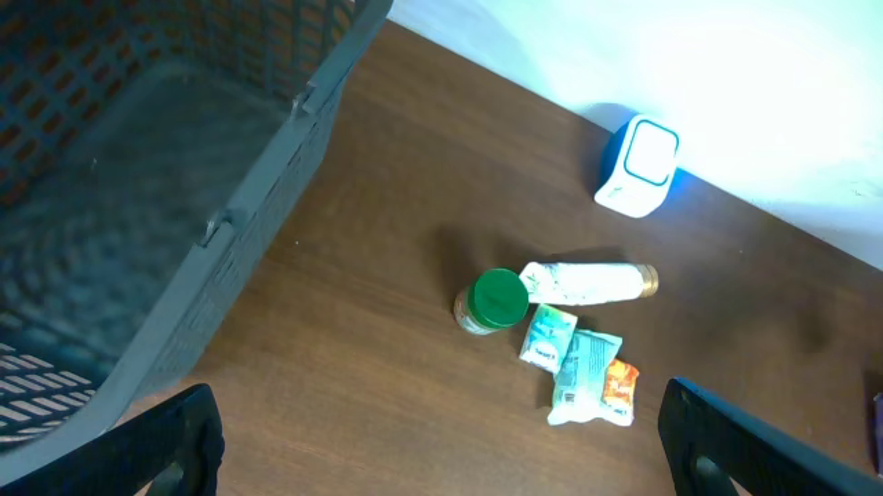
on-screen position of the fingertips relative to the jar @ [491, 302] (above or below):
below
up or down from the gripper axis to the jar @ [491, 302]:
down
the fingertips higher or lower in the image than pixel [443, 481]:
higher
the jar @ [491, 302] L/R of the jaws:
right
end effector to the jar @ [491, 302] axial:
0.35 metres
